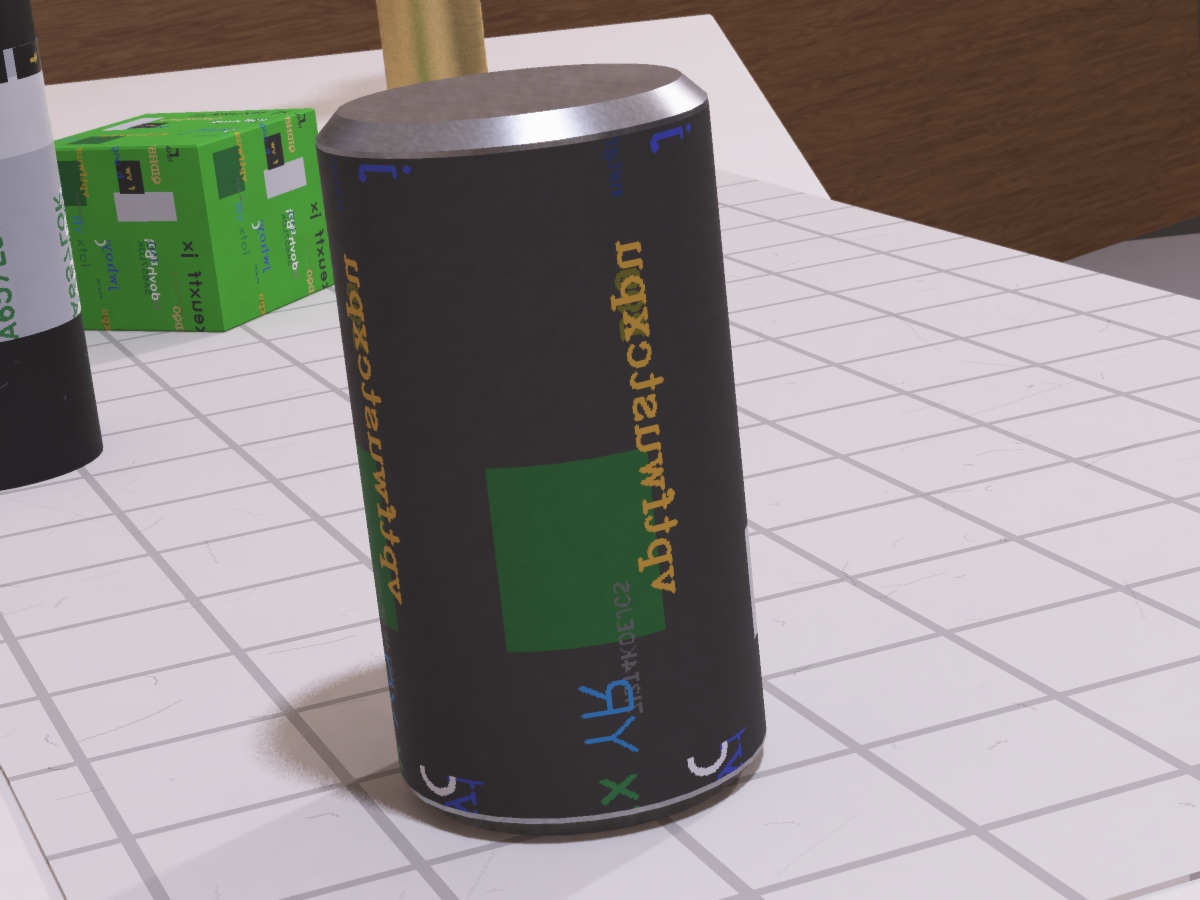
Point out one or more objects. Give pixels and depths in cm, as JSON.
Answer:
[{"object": "box", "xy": [194, 218], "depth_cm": 82.8}]

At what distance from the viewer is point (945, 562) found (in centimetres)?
53.8

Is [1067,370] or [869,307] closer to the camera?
[1067,370]

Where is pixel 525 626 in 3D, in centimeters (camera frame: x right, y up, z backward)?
(-1.2, -2.9, -41.0)

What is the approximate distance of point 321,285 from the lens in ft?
2.91

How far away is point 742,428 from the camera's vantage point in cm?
65.7

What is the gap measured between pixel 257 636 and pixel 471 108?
17.3 centimetres

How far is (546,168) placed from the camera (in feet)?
1.28

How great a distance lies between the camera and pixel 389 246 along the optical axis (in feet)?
1.31

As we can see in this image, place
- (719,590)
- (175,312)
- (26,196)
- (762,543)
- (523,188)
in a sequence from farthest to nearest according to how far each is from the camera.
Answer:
(175,312), (26,196), (762,543), (719,590), (523,188)

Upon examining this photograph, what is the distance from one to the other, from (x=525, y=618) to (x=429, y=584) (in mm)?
18

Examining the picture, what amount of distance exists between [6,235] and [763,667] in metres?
0.27

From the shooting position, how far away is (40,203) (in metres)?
0.67

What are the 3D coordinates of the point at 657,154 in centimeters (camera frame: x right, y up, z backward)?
(0.9, 4.7, -39.8)

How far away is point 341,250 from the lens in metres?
0.41

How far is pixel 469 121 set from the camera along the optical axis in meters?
0.39

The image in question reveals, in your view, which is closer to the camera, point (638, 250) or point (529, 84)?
point (638, 250)

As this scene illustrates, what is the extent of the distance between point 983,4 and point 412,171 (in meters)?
4.59
